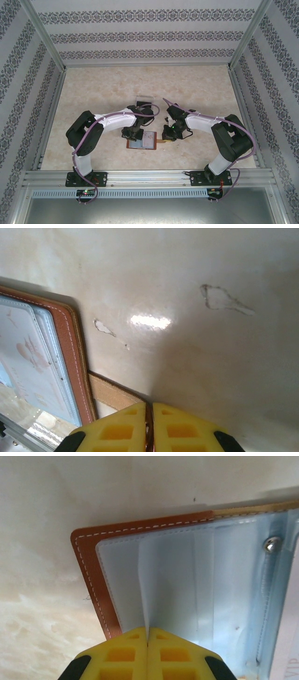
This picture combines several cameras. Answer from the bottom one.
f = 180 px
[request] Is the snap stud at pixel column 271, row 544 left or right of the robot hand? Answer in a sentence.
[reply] With the gripper as reference, the snap stud at pixel column 271, row 544 sits to the right.
